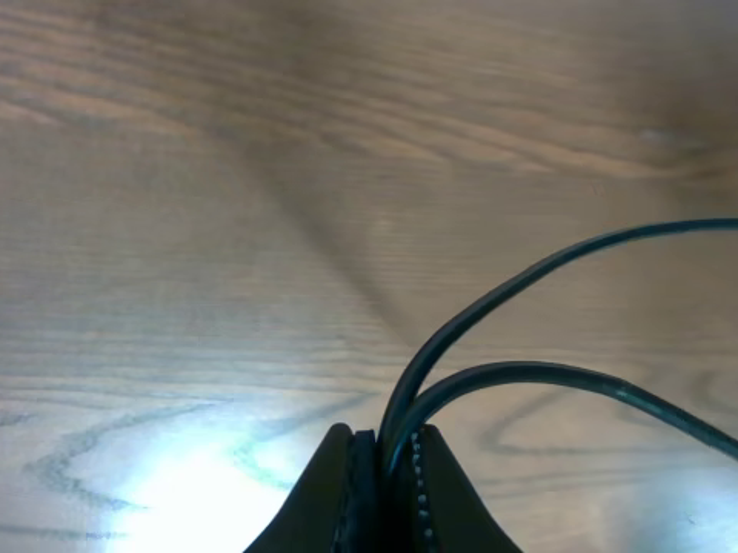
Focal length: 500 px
* **point (319, 79) observed depth:** 0.368 metres
* **point (352, 174) depth value:** 0.373 metres
* **depth at point (162, 318):** 0.331 metres
* **point (540, 292) depth:** 0.419 metres
* **depth reading for point (5, 103):** 0.309 metres
* **camera-to-point (191, 120) distance:** 0.340 metres
* **depth at point (165, 132):** 0.336 metres
